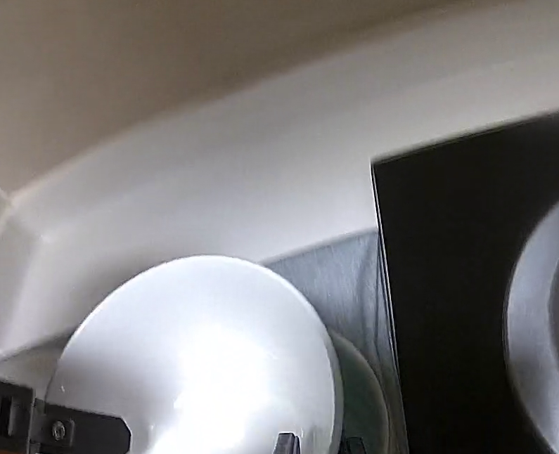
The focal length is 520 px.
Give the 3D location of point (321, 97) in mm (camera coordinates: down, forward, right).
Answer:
(-104, 407, 32)

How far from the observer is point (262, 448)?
16.6 centimetres

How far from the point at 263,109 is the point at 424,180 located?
158 mm

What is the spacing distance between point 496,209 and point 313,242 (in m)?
0.114

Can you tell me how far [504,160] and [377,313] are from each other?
0.130 metres

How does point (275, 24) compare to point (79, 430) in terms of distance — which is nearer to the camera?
point (79, 430)

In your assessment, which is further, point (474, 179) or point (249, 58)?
point (249, 58)

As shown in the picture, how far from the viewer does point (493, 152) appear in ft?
1.016

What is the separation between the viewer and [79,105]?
429mm

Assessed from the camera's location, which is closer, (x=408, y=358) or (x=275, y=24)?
(x=408, y=358)

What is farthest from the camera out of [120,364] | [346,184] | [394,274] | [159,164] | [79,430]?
[159,164]

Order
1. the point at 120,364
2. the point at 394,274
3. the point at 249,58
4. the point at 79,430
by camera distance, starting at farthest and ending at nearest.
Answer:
the point at 249,58
the point at 394,274
the point at 120,364
the point at 79,430

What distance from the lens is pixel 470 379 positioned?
21.9 cm

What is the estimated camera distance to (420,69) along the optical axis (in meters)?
0.381

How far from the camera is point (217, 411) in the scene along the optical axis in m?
0.180

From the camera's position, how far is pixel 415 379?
0.759 feet

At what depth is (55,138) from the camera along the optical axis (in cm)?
45.2

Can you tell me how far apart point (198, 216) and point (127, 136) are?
112mm

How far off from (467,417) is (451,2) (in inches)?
11.73

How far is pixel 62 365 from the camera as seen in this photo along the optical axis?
17.4 cm

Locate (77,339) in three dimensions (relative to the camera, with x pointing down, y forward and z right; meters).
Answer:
(0.038, 0.177, -0.074)

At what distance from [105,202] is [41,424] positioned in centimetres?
37.9

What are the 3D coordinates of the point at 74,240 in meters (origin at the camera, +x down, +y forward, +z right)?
(0.007, 0.482, -0.198)
